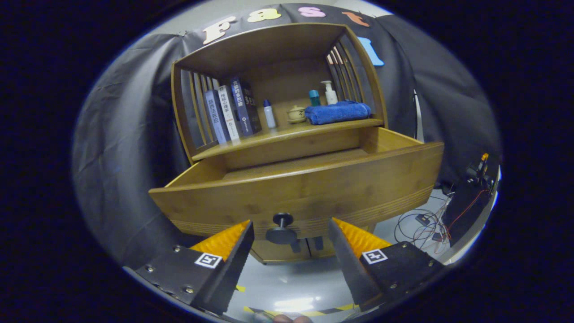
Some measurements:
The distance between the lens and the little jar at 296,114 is 52.7 cm.
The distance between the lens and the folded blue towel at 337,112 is 34.8 cm.
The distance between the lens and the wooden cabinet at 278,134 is 34.9 cm.
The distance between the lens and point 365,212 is 16.2 cm.
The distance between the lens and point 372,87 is 28.2 cm.
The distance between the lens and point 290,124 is 61.3 cm.
